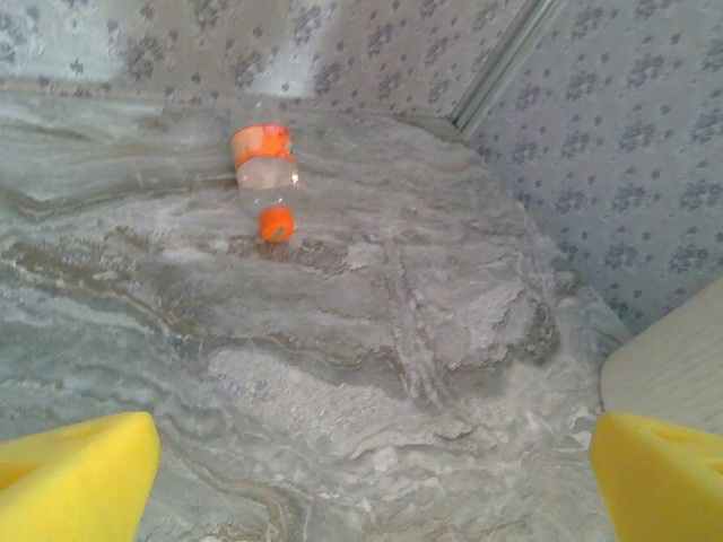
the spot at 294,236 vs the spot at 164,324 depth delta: 0.113 m
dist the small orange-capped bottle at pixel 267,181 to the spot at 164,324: 0.157 m
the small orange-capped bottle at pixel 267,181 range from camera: 0.403 m
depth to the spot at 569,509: 0.379 m
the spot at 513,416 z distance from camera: 0.416 m
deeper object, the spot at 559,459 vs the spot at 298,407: the spot at 559,459
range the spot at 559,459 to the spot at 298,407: 0.254 m
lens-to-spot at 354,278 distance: 0.435 m
